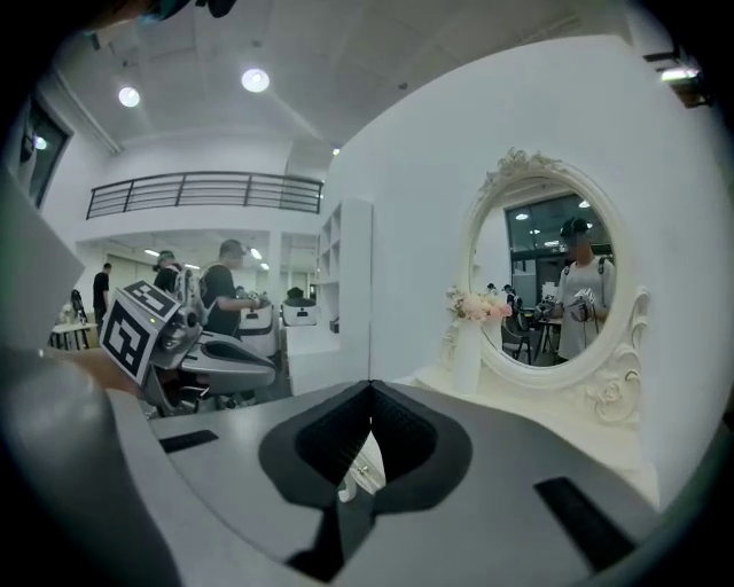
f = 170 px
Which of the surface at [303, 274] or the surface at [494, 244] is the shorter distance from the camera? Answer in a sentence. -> The surface at [303, 274] and the surface at [494, 244] differ in depth, and the closer of them is the surface at [494, 244].
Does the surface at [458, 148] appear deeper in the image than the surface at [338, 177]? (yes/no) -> No.
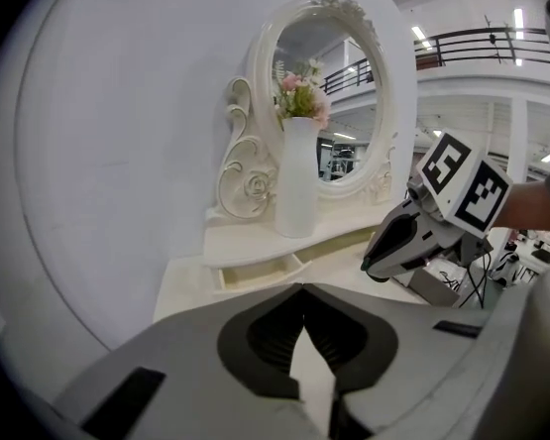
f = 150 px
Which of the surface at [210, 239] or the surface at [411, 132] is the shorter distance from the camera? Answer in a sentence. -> The surface at [210, 239] and the surface at [411, 132] differ in depth, and the closer of them is the surface at [210, 239].
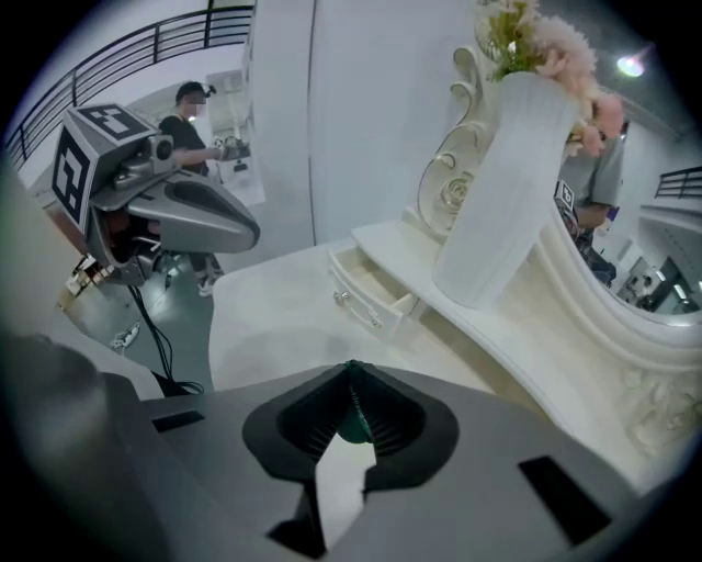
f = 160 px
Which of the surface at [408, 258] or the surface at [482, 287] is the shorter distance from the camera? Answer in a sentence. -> The surface at [408, 258] and the surface at [482, 287] differ in depth, and the closer of them is the surface at [482, 287].
